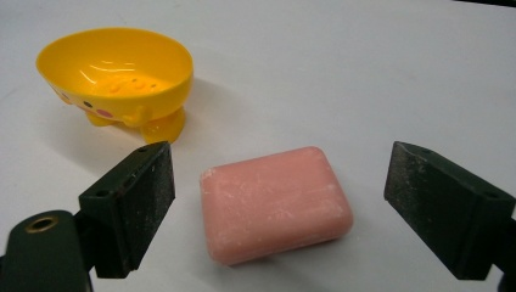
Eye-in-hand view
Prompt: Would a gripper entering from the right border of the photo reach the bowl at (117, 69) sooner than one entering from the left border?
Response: no

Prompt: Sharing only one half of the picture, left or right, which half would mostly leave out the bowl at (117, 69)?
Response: right

